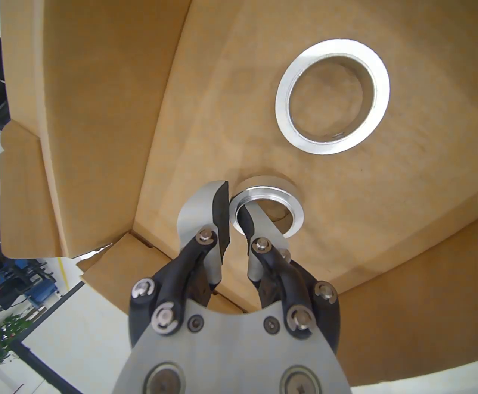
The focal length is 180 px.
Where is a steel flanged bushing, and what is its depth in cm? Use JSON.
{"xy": [351, 53], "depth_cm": 7.1}
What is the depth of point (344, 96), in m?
0.085
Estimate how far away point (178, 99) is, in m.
0.119
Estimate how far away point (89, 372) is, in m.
0.384
